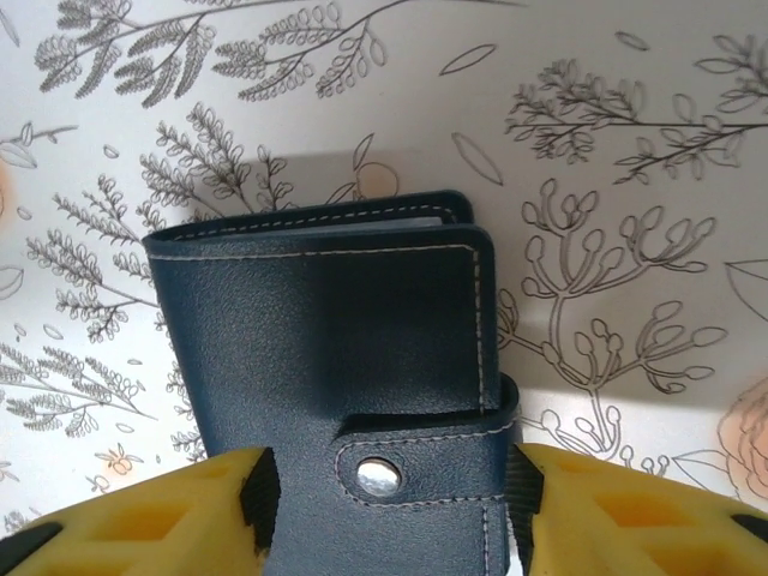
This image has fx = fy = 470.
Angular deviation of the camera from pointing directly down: 25 degrees
